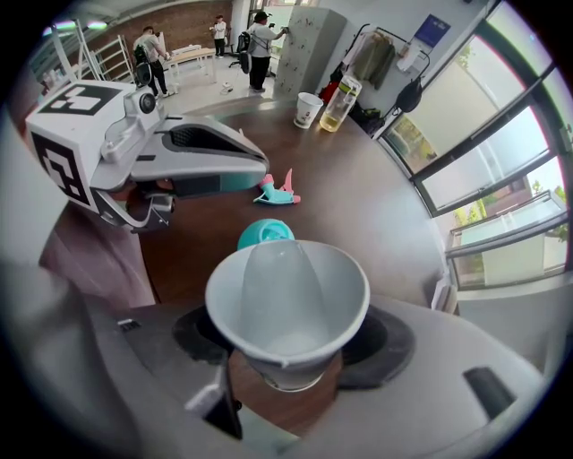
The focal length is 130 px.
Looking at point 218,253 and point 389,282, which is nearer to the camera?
point 218,253

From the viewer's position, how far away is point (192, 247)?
20.3 cm

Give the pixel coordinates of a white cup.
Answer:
(287, 299)

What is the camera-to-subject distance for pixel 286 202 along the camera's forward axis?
260 mm

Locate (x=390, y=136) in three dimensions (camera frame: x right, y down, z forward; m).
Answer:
(1.800, -1.537, 1.787)

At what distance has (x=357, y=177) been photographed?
35.2 centimetres

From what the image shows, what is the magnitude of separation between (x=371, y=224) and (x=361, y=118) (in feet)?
6.918

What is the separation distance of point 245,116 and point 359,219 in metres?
0.433

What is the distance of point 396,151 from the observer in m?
1.824

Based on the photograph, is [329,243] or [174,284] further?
[329,243]

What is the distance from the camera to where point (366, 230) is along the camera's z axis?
11.88 inches

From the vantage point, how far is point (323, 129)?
389mm

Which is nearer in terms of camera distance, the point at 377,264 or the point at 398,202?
the point at 377,264

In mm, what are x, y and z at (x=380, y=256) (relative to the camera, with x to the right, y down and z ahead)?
(225, 82, 291)

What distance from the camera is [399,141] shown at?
1695 millimetres

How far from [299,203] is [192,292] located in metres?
0.258

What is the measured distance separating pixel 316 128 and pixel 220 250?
17.47 inches

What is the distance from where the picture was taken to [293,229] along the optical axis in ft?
0.849
